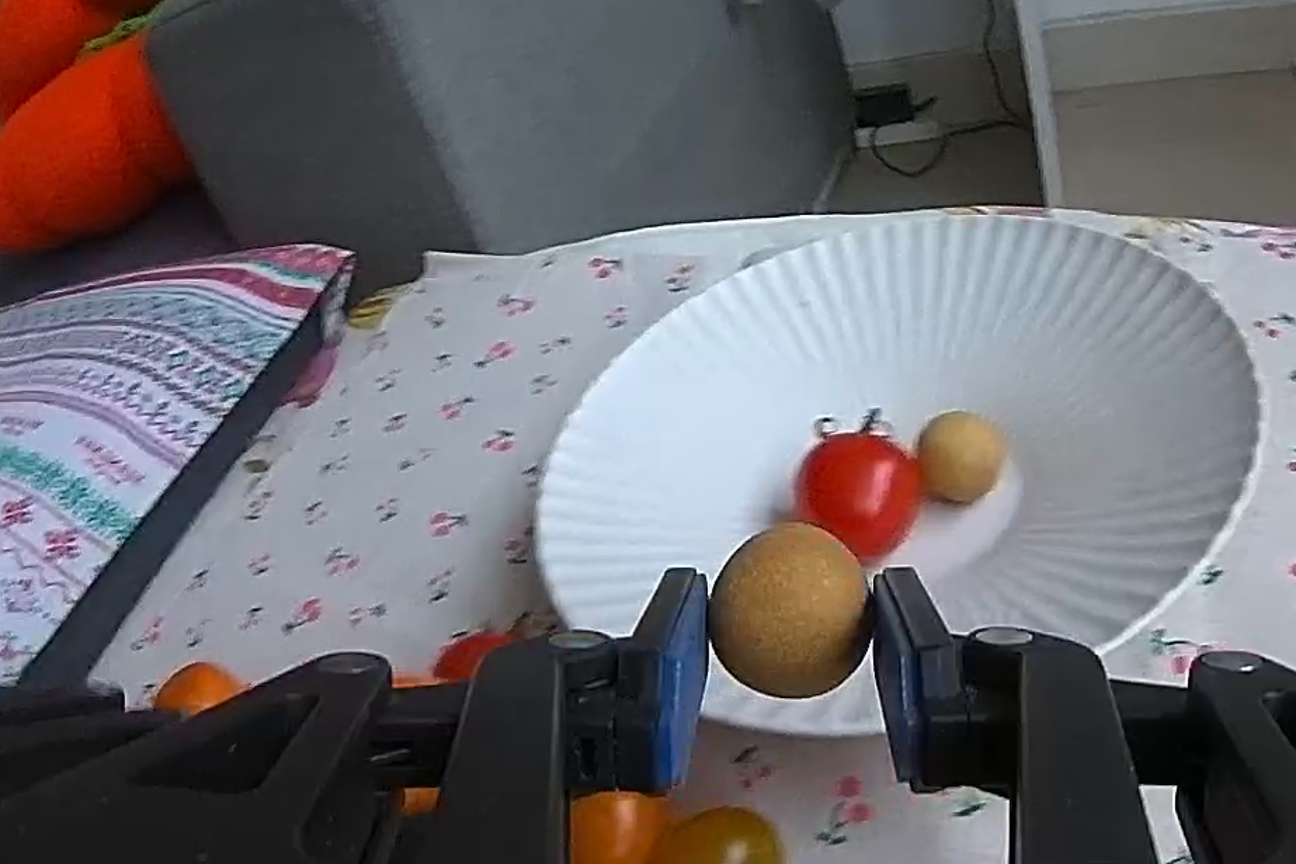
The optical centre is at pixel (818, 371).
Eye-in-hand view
Query: What are the camera-frame x, y, z coordinates of the longan, in centimetres? The axes are x right, y down, z forward.
Result: (5.0, 3.0, 30.3)
